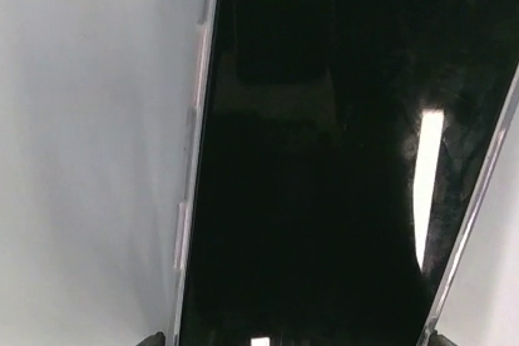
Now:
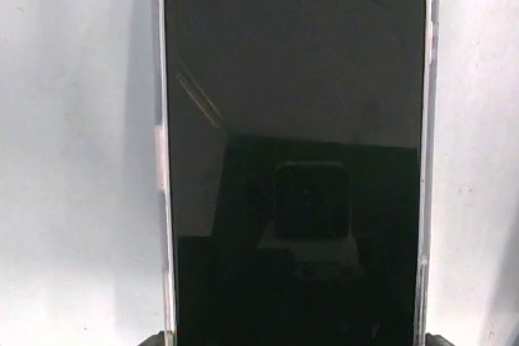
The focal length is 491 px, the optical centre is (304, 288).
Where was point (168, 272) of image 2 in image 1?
moved
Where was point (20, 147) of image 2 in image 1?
out of view
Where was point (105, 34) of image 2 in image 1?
out of view
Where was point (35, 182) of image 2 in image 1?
out of view
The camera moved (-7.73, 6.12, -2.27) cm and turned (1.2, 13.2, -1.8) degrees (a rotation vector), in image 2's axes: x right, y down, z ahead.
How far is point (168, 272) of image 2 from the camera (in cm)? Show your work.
In image 1: it moved, so can't triangulate
Depth ≈ 13.3 cm
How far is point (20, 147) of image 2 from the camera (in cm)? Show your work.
In image 1: out of view, so can't triangulate
Depth ≈ 14.7 cm
